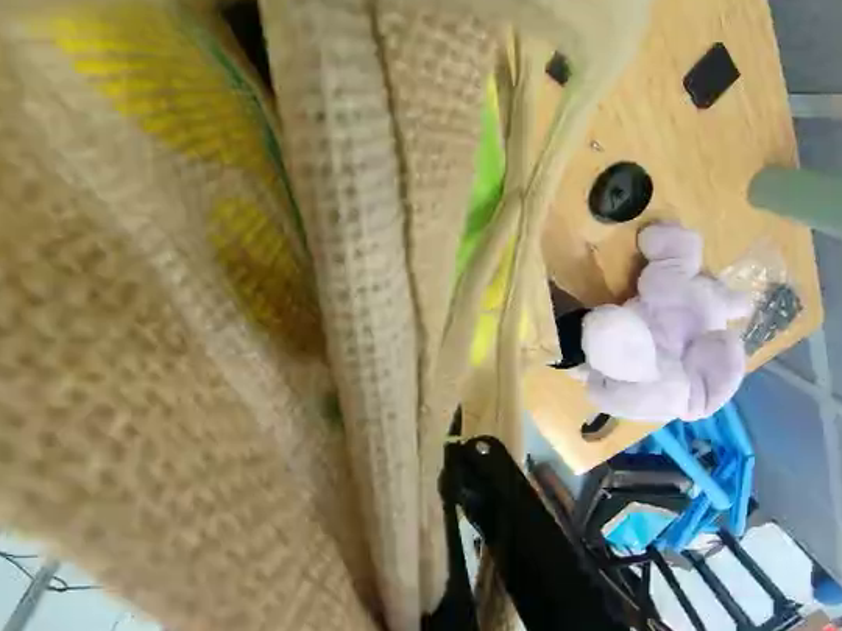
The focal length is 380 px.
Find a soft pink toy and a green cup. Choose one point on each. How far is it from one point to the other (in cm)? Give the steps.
Soft pink toy: at (663, 354), depth ≈ 52.7 cm
Green cup: at (777, 187), depth ≈ 54.3 cm
Difference in the image plane ≈ 30.7 cm
Depth difference = 54.3 - 52.7 = 1.6 cm
Straight-line distance = √(difference in the image plane² + depth difference²) = √(30.7² + 1.6²) = 30.7 cm
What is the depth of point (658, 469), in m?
1.314
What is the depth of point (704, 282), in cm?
54.0
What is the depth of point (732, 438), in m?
1.587
